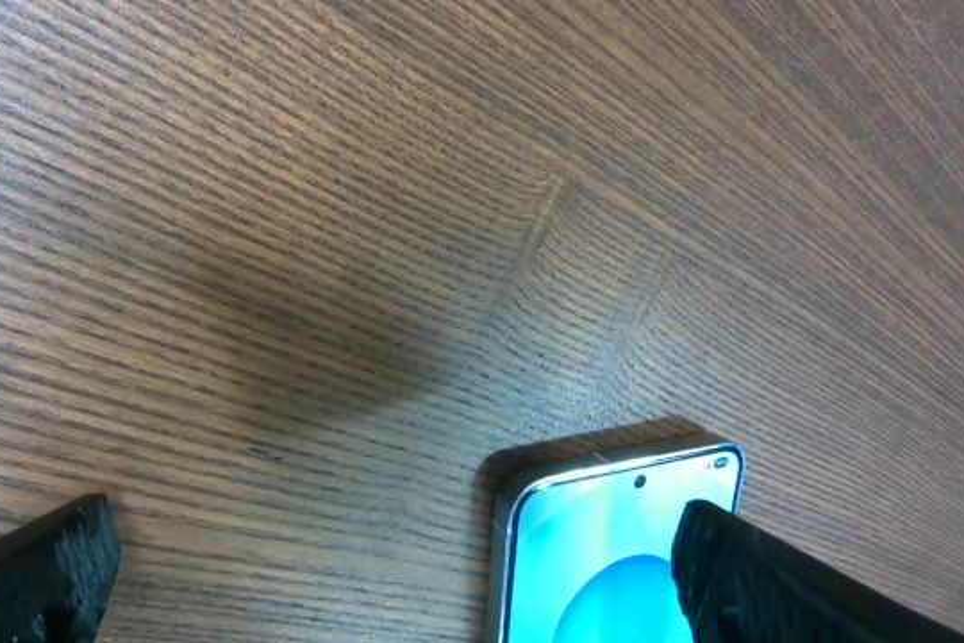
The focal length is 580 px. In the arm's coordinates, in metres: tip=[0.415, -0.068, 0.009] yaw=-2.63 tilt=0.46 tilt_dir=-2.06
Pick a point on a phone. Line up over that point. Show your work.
Phone: at (588, 511)
Where the gripper would land: (356, 469)
Offset right in the picture ≈ 0.052 m
Offset up in the picture ≈ -0.016 m
Picture right, in the arm's axes = (cos(yaw), sin(yaw)) = (cos(-2.63), sin(-2.63)) = (-0.872, -0.490)
Picture up, in the arm's axes = (-sin(yaw), cos(yaw)) = (0.490, -0.872)
Move = offset right × picture right + offset up × picture up = 0.052 × (-0.872, -0.490) + (-0.016) × (0.490, -0.872) = (-0.053, -0.012) m
Target = tip + move = (0.415, -0.068) + (-0.053, -0.012) = (0.362, -0.080) m
Length of the move = √((-0.053)² + (-0.012)²) = 0.054 m
Already lined up (within 0.02 m)? 0.054 ≥ 0.02, so no
